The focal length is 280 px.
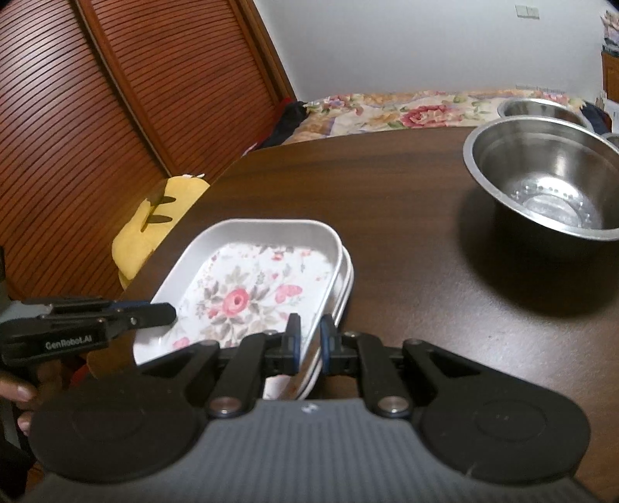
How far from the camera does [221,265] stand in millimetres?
222

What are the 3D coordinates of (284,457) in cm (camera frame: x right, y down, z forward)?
(-0.5, 3.6, 4.1)

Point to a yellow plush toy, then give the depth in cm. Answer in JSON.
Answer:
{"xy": [155, 217], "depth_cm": 72.7}

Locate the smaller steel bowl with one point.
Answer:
(542, 108)

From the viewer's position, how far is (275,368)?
9.6cm

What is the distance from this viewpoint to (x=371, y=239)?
0.252m

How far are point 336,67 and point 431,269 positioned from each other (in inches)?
87.16

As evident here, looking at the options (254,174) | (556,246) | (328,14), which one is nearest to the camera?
(556,246)

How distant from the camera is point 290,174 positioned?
400 millimetres

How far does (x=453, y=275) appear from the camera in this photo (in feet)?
0.640

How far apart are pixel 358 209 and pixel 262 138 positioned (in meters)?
1.081

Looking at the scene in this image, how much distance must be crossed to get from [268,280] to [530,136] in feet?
0.910

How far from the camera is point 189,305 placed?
206 mm

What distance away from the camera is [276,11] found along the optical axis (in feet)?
5.308

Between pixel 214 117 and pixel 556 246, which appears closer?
pixel 556 246

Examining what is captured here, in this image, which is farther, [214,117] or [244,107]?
[244,107]

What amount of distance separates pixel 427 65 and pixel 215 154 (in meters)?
1.616

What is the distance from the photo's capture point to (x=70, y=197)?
1.924ft

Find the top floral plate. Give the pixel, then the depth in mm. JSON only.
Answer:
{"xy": [240, 294], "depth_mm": 196}

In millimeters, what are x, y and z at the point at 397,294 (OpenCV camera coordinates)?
(64, 30, 204)
